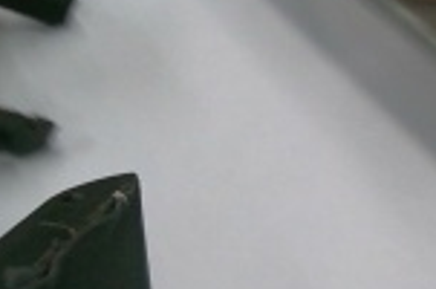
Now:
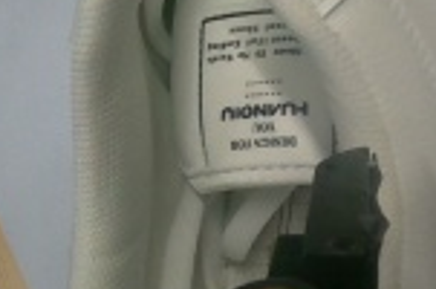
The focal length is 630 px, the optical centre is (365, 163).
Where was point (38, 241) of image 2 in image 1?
out of view
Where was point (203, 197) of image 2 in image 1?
out of view
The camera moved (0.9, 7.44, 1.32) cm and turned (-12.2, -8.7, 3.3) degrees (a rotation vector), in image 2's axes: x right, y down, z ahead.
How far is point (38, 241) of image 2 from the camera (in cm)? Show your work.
In image 1: out of view, so can't triangulate
Depth ≈ 23.9 cm
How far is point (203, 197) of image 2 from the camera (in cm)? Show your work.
In image 1: out of view, so can't triangulate
Depth ≈ 16.7 cm
